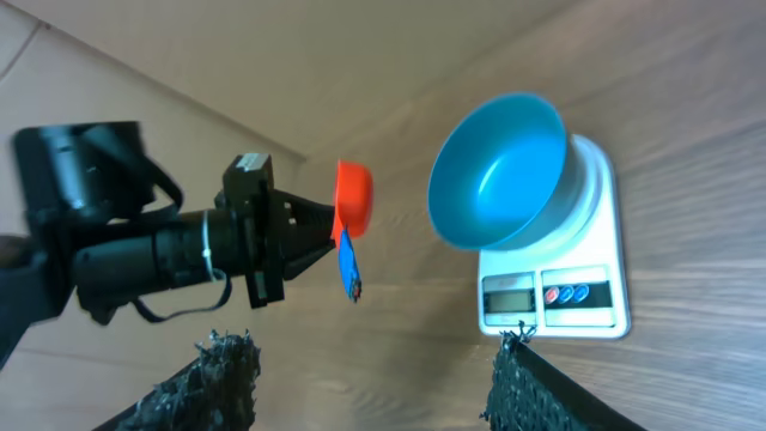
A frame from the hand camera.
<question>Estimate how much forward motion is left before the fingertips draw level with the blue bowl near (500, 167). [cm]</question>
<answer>About 36.3cm along the axis.</answer>
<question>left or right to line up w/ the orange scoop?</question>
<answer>Left.</answer>
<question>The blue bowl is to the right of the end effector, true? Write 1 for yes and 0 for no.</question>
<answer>1</answer>
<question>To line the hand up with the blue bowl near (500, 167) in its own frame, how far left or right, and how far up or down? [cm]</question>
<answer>Move the gripper 13.8cm right and 6.7cm down.</answer>
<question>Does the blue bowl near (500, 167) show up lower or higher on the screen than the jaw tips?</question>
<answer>In the 2D image, the blue bowl near (500, 167) appears higher than the jaw tips.</answer>
